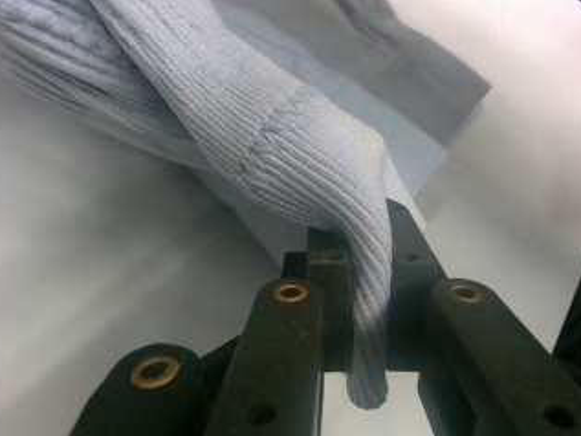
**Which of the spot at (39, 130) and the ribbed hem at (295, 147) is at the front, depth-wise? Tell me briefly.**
The ribbed hem at (295, 147) sits closer.

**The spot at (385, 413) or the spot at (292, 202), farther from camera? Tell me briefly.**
It's the spot at (385, 413).

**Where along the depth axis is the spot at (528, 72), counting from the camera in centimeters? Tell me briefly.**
That's 30 centimeters.

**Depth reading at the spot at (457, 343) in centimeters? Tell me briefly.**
That's 6 centimeters.

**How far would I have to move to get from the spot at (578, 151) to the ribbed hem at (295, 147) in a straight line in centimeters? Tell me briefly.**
Around 28 centimeters.

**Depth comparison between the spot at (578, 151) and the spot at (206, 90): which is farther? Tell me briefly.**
The farther one is the spot at (578, 151).

